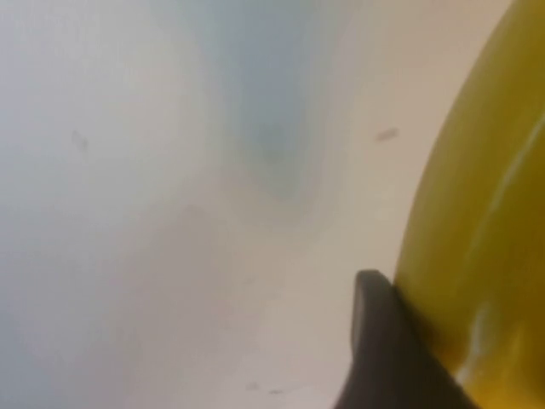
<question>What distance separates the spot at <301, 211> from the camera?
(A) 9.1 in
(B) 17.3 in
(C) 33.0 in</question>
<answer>A</answer>
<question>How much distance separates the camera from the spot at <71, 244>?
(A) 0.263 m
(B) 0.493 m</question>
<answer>A</answer>
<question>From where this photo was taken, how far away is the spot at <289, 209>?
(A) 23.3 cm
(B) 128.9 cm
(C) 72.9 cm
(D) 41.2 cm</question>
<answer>A</answer>
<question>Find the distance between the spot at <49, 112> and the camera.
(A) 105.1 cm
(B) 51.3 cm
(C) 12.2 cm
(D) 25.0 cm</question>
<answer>D</answer>
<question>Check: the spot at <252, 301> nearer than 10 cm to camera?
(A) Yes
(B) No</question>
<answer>B</answer>
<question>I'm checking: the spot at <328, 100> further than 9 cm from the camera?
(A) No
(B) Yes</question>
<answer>B</answer>
